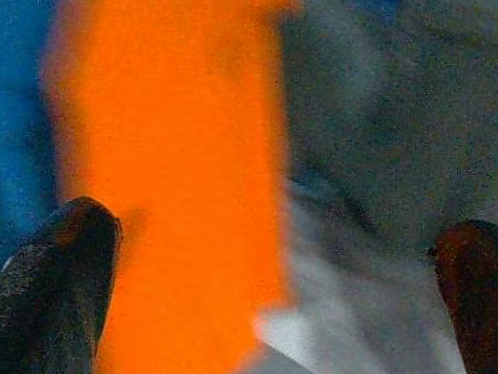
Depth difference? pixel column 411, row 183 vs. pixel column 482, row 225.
About 0.788 m further away.
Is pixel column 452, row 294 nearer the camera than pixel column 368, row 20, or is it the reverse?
Pixel column 452, row 294 sits closer.
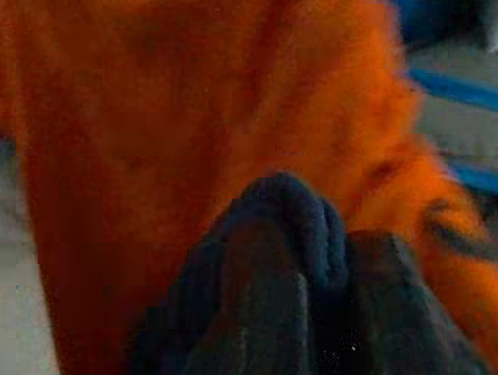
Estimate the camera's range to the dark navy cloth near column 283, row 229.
About 0.081 m.
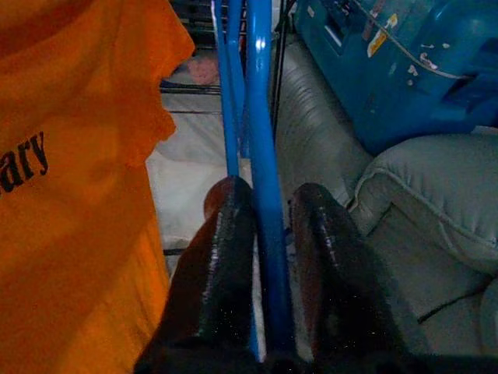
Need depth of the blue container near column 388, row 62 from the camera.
The blue container near column 388, row 62 sits about 0.486 m away.
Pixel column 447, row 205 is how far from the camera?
It's roughly 0.369 m from the lens.
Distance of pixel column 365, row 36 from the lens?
Depth: 0.544 m.
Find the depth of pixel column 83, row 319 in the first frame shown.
Approximately 0.079 m.
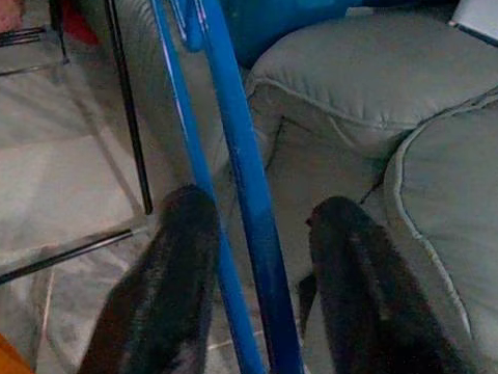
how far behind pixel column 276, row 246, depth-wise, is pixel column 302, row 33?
0.429 m behind.
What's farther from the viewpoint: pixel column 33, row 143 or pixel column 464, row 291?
Pixel column 33, row 143 is deeper.
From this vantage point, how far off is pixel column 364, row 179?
About 0.482 m.
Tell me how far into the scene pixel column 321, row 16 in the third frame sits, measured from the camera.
I'd say 0.711 m.
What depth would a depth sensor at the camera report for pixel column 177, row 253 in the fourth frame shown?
About 0.073 m from the camera.
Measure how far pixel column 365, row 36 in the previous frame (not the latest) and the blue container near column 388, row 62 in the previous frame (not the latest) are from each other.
0.091 m or so.
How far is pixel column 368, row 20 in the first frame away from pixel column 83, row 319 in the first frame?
Straight line: 0.889 m.
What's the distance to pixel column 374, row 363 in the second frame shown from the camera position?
I'd say 0.061 m.
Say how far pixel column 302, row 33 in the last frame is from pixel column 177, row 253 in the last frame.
Just about 0.506 m.
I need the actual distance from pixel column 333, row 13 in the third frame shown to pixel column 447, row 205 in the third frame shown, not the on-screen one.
Estimated: 0.476 m.
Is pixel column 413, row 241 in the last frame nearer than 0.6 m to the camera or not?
yes
